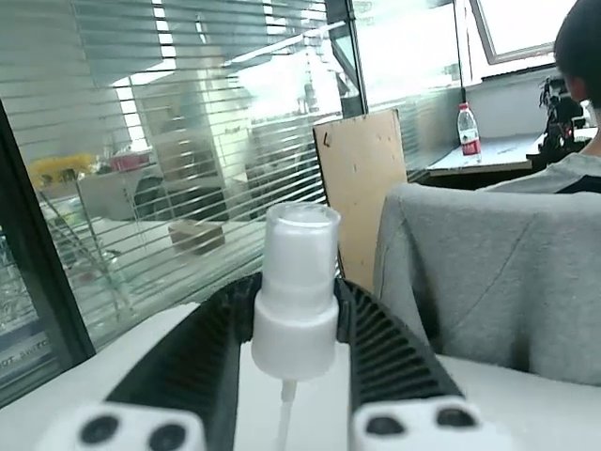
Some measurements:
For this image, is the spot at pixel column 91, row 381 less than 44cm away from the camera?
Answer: No
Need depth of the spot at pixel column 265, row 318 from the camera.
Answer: 12.1cm
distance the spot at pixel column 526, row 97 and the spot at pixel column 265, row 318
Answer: 251.2cm
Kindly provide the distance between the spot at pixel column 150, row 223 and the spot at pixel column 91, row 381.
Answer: 34.9cm
